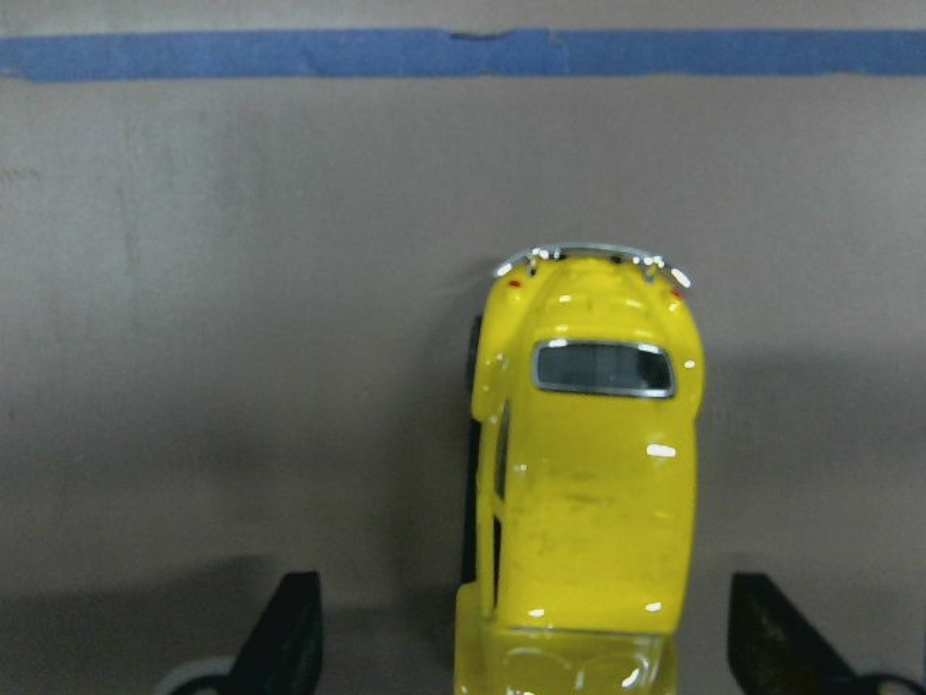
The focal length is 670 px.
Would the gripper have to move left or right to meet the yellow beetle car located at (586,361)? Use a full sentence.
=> In the photo, the yellow beetle car located at (586,361) is found to the right of the gripper.
